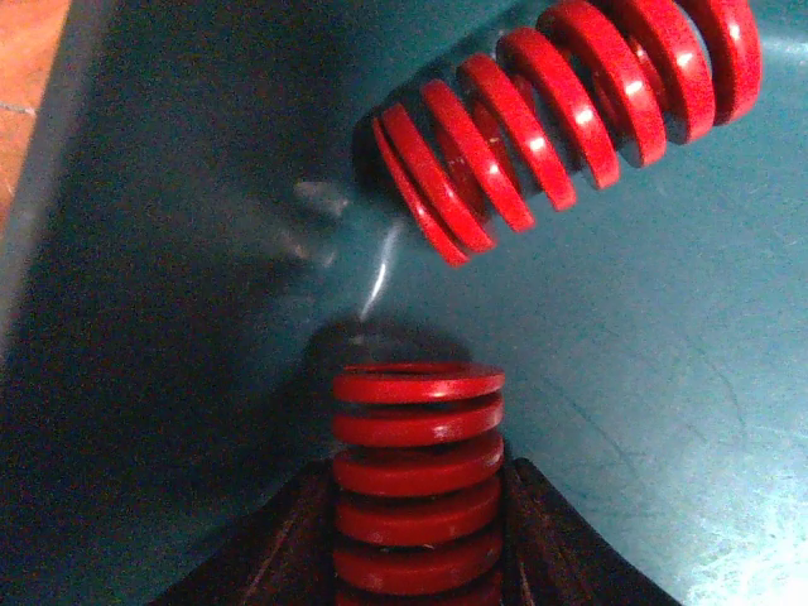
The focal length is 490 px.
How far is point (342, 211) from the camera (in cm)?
9.3
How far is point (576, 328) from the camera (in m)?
0.092
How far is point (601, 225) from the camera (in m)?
0.090
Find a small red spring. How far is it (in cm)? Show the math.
Position in the image: (638, 47)
Opposite edges: (536, 28), (616, 179)
Size in the image = √((616 - 536)² + (179 - 28)²) = 171 px
Actual size ≈ 2.4 cm
Distance = focal length × actual size / size in the image = 490 × 2.4 / 171 = 6.9 cm
